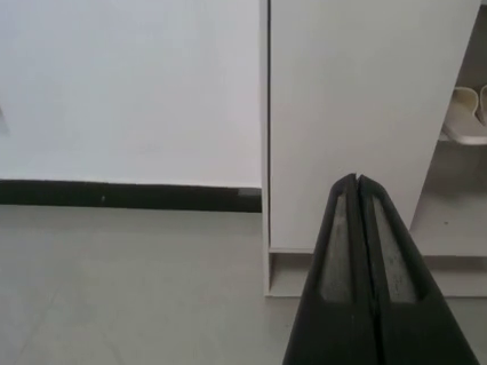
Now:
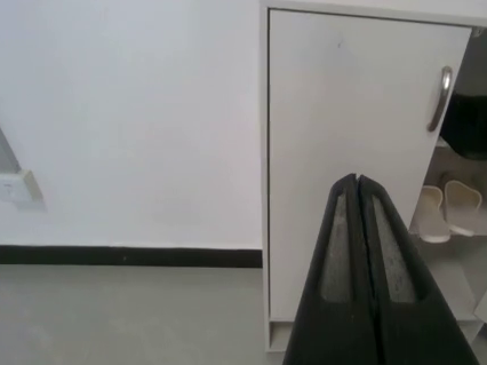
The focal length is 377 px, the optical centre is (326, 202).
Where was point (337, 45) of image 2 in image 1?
out of view
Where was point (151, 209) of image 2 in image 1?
[131, 134]
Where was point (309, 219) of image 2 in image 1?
[318, 86]
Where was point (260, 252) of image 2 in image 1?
[259, 191]
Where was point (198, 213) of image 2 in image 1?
[186, 139]
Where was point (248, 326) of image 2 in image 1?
[245, 272]
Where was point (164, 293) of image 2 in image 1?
[146, 236]
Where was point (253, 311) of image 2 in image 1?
[250, 256]
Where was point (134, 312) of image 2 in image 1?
[110, 256]
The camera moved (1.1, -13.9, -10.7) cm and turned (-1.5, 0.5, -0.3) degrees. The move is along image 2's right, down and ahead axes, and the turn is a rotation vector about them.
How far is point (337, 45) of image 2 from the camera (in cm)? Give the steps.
Match in image 1: out of view, so can't triangulate
Estimated depth: about 33.4 cm
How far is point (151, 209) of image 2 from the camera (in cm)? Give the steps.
Match in image 1: (131, 134)
Lens distortion: small
Without the rotation = (131, 134) rotated by (1.5, -0.5, 0.3) degrees = (126, 122)
Shift in y = 122 - 209 = -87 px
Pixels from centre = 122 - 202 = -80 px
Depth = (focal length * move down - pixels from centre * move ahead) / shift = (377 * (-13.9) - (-80) * (-10.7)) / (-87) = (-5240.3 - 856) / (-87) = -6096.3 / (-87) = 70.1 cm
